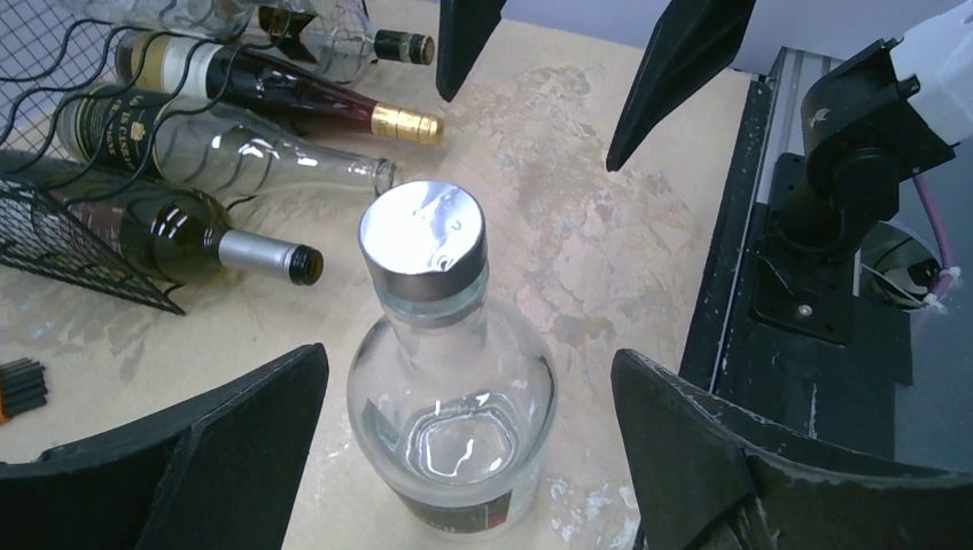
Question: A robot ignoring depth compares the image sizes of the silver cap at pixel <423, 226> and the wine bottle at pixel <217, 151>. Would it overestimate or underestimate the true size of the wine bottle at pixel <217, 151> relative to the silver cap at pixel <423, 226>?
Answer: underestimate

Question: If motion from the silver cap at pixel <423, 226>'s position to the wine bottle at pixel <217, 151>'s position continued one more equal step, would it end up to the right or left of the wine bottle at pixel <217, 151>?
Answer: left

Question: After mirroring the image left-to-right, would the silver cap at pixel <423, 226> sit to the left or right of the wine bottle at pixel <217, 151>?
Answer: left

